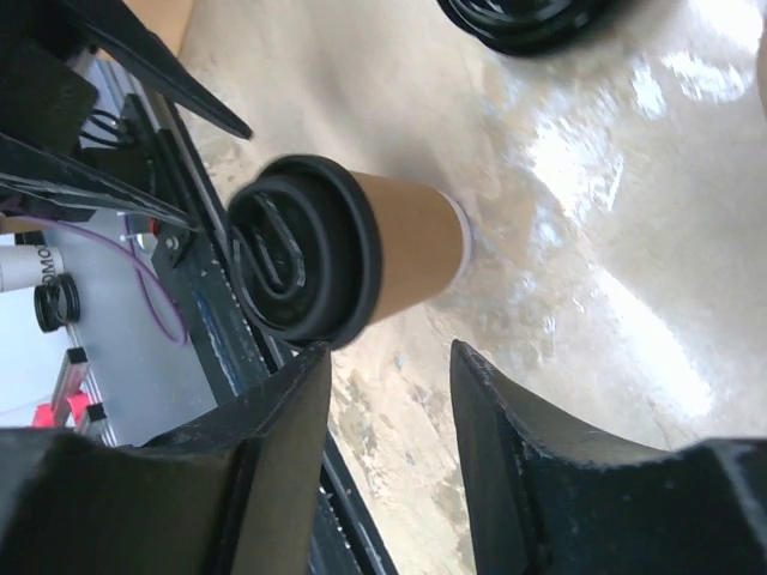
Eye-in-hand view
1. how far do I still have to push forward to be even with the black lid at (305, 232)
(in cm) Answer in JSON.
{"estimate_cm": 5.8}
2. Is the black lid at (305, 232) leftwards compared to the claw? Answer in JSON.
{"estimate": true}
